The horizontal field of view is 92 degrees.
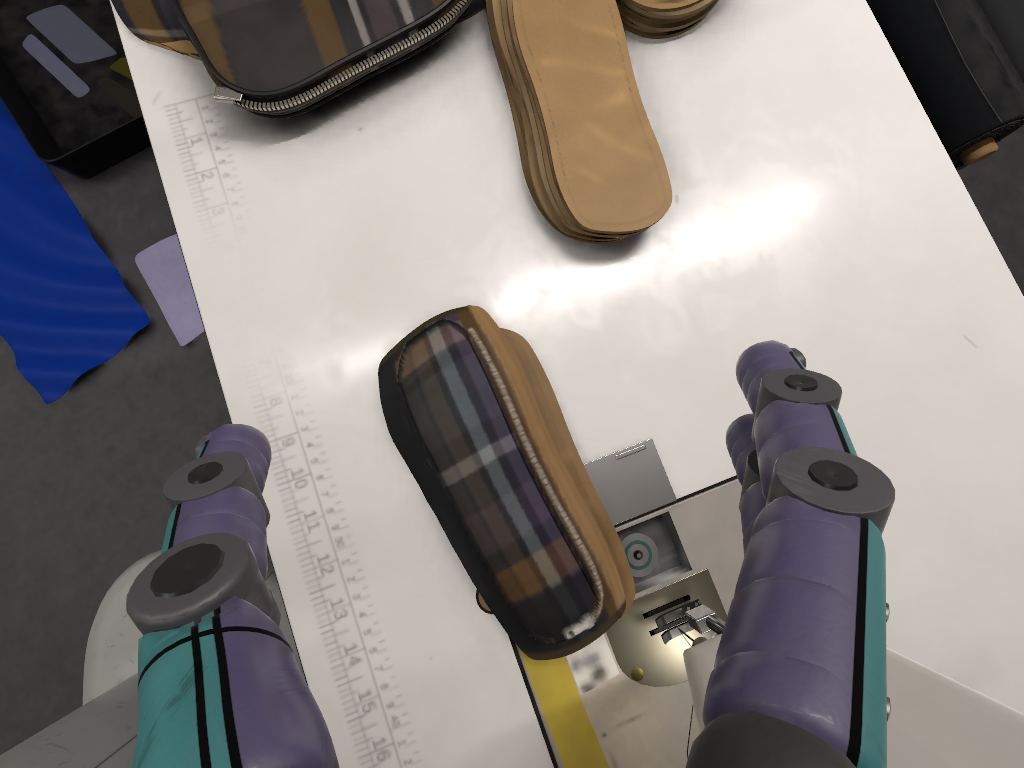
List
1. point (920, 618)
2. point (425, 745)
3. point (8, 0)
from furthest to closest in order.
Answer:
point (8, 0), point (920, 618), point (425, 745)

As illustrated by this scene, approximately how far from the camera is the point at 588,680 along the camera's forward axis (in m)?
0.278

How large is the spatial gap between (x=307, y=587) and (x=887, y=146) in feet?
1.562

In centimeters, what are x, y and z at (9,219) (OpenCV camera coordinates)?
(-107.2, -35.1, 105.8)

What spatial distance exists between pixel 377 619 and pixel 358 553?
1.48 inches

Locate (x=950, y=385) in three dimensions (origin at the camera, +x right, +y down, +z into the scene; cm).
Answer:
(28.5, 0.1, 32.2)

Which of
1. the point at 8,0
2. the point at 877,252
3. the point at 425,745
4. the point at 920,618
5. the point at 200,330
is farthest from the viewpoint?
the point at 8,0

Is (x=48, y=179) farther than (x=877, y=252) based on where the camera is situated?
Yes

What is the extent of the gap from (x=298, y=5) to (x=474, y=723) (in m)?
0.432

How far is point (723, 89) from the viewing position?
347 millimetres

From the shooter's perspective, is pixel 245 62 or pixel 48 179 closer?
pixel 245 62

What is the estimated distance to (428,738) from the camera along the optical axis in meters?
0.268

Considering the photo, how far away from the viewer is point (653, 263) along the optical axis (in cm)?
32.2

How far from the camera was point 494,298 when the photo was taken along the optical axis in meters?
0.311

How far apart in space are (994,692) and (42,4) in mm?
1930

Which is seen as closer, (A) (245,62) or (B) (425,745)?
(B) (425,745)

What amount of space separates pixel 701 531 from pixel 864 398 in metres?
0.138

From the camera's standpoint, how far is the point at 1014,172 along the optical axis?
1247 mm

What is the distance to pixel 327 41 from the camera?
11.86 inches

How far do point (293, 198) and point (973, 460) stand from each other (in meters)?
0.462

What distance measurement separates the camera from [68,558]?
96.2 centimetres

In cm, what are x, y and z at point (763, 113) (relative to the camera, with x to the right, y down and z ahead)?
(17.6, -18.9, 34.6)

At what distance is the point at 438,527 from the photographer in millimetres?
287
